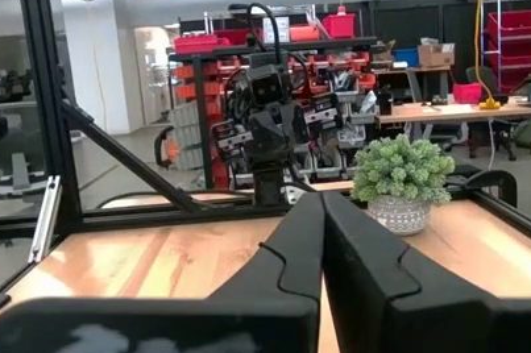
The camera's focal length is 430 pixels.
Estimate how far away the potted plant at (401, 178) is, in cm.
60.5
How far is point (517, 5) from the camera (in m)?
3.968
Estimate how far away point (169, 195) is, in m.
0.756
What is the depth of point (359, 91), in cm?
221.1
